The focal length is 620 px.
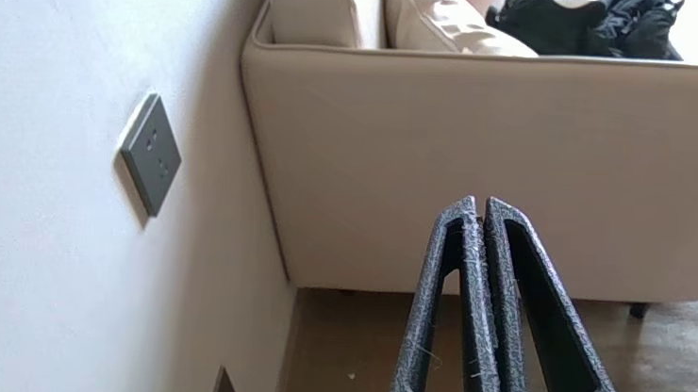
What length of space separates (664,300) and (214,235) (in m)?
0.87

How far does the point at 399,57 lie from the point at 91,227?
484 millimetres

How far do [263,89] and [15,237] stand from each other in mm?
511

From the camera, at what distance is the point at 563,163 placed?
930 millimetres

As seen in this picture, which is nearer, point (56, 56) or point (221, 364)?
point (56, 56)

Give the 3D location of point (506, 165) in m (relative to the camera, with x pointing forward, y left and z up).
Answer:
(0.946, -0.245, 0.048)

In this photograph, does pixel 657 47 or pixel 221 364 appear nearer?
pixel 221 364

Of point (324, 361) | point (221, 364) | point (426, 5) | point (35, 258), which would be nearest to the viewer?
point (35, 258)

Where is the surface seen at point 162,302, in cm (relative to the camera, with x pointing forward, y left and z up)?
(65.0, 18.8, -10.9)

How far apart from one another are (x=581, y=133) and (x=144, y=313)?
2.089 ft

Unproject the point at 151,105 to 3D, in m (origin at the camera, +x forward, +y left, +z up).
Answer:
(0.605, 0.180, 0.082)

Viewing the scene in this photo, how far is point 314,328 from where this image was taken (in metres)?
1.34

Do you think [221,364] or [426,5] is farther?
[426,5]

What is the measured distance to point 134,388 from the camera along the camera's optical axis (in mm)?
590

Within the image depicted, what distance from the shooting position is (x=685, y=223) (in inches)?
39.00

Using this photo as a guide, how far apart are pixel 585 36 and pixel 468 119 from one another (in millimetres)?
467

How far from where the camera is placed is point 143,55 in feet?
1.97

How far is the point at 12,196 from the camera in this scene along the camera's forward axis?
42.2 centimetres

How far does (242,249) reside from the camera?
0.93m

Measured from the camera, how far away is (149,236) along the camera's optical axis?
0.62 m

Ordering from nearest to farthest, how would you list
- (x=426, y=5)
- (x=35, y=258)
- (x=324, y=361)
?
(x=35, y=258), (x=426, y=5), (x=324, y=361)

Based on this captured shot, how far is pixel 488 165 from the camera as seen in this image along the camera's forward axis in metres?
0.95

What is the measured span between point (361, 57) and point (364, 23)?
0.09 m
